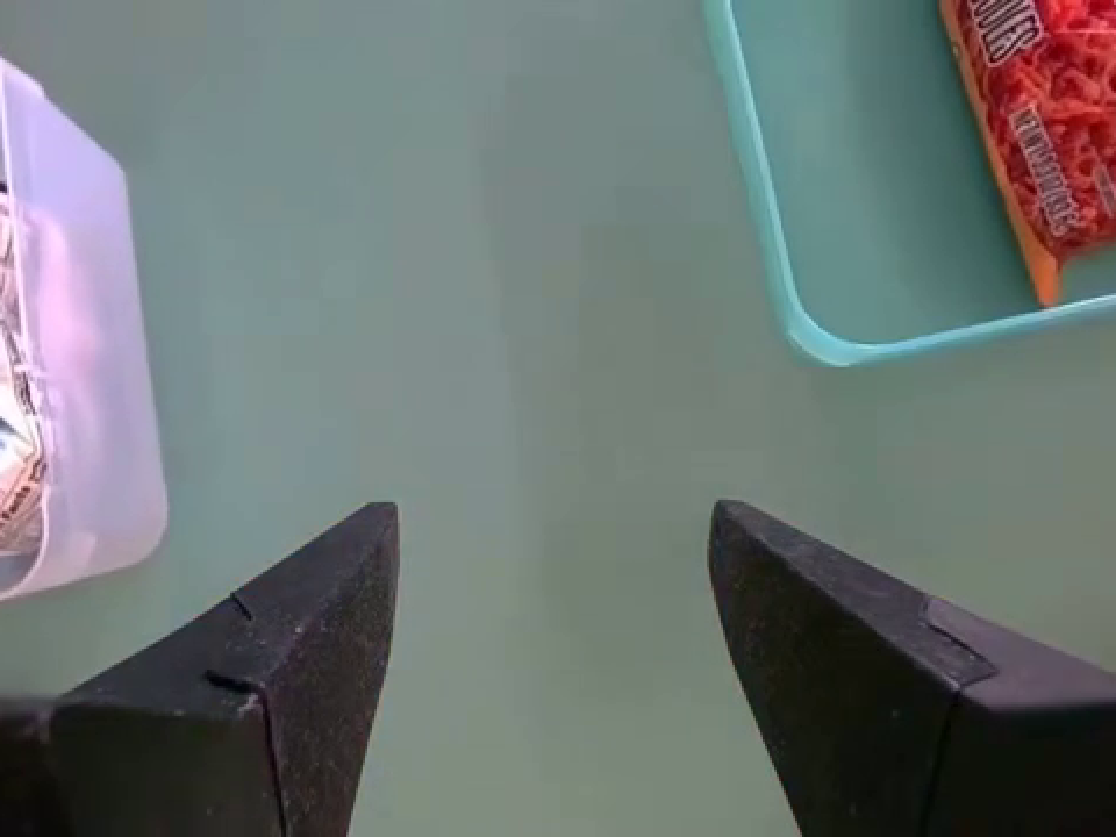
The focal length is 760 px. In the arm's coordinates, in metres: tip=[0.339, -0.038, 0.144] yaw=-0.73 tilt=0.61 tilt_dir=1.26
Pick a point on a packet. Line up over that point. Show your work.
Packet: at (1105, 80)
Where the gripper would land: (656, 559)
Error right in the image ≈ 0.123 m
Error up in the image ≈ 0.122 m
Image right, in the arm's axes = (cos(yaw), sin(yaw)) = (cos(-0.73), sin(-0.73)) = (0.745, -0.667)
Image up, in the arm's axes = (-sin(yaw), cos(yaw)) = (0.667, 0.745)
Move = error right · image right + error up · image up = 0.123 · (0.745, -0.667) + 0.122 · (0.667, 0.745) = (0.173, 0.009) m
Target = tip + move = (0.339, -0.038) + (0.173, 0.009) = (0.512, -0.029) m
Length of the move = √(0.173² + 0.009²) = 0.173 m
Lined up already (within 0.02 m)? 0.173 ≥ 0.02, so no
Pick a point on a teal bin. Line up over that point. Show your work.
Teal bin: at (900, 282)
Where the gripper would land: (656, 559)
Error right in the image ≈ 0.079 m
Error up in the image ≈ 0.086 m
Image right, in the arm's axes = (cos(yaw), sin(yaw)) = (cos(-0.73), sin(-0.73)) = (0.745, -0.667)
Image up, in the arm's axes = (-sin(yaw), cos(yaw)) = (0.667, 0.745)
Move = error right · image right + error up · image up = 0.079 · (0.745, -0.667) + 0.086 · (0.667, 0.745) = (0.116, 0.011) m
Target = tip + move = (0.339, -0.038) + (0.116, 0.011) = (0.455, -0.027) m
Length of the move = √(0.116² + 0.011²) = 0.117 m
Lined up already (within 0.02 m)? 0.117 ≥ 0.02, so no
